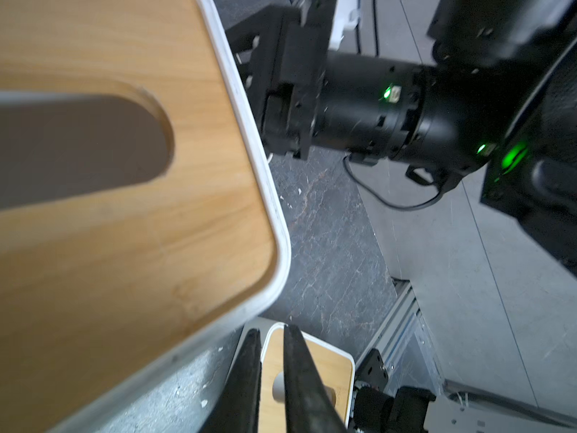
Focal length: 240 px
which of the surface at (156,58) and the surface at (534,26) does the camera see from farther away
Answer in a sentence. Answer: The surface at (534,26) is the farther one.
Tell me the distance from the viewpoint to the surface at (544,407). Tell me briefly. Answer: Depth: 557 millimeters.
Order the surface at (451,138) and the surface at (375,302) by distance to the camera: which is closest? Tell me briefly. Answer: The surface at (451,138), by the look of it.
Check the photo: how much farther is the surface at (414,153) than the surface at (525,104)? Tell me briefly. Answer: Just about 31 millimeters.
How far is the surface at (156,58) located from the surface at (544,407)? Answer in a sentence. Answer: My estimate is 863 millimeters.
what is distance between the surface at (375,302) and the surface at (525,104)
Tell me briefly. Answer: Roughly 494 millimeters.
